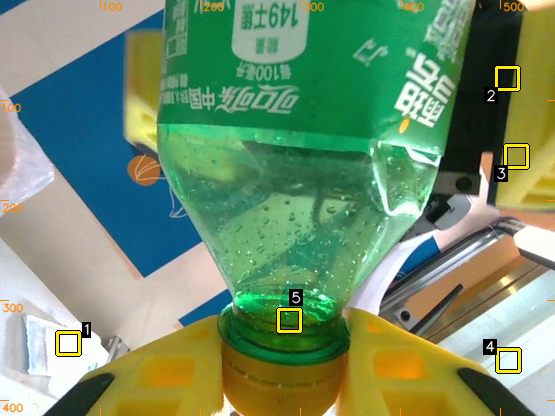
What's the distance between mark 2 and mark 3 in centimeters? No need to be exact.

approximately 3 centimetres

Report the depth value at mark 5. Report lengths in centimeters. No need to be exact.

approximately 7 centimetres

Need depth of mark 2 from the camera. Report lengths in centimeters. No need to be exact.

approximately 11 centimetres

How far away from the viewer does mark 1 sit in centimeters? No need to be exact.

approximately 58 centimetres

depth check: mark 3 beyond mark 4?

no

